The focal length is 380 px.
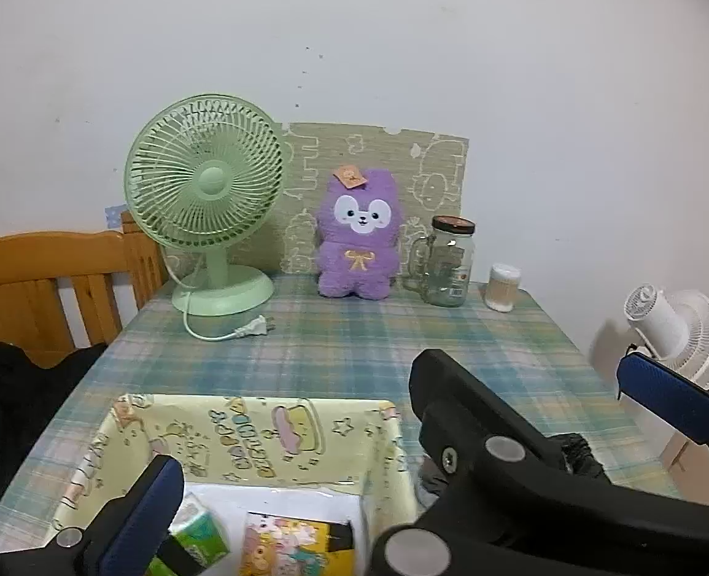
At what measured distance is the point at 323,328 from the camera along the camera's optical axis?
0.528 metres

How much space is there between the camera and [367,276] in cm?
60.7

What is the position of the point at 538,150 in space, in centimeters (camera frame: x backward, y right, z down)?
(-64.3, 35.7, -28.0)

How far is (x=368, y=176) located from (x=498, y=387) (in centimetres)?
39.8

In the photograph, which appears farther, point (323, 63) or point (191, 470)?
point (323, 63)

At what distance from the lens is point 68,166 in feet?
1.893

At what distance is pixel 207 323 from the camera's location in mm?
521

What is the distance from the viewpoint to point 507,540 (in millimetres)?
44

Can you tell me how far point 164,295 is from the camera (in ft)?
1.987

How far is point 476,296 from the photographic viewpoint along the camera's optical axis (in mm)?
677

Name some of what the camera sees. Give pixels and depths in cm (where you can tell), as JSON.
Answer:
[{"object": "cotton-swab tub", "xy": [504, 288], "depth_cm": 61.6}, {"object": "glass jar", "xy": [449, 264]}, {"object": "green desk fan", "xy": [210, 196], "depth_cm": 43.9}, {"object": "wooden headboard", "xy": [32, 282], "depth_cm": 63.7}, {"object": "cream cartoon-print fabric box", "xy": [258, 424], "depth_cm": 23.8}, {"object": "black garment", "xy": [7, 410], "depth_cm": 49.2}]

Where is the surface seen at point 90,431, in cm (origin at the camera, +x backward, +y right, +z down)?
(-30.1, -27.5, 13.8)

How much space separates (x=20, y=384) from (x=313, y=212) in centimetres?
71.6

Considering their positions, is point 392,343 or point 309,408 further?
point 392,343

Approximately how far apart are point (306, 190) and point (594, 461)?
1.944 feet

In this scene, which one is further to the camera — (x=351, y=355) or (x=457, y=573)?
(x=351, y=355)

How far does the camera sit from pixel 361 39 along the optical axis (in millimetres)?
555

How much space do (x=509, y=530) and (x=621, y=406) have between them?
1.660 ft
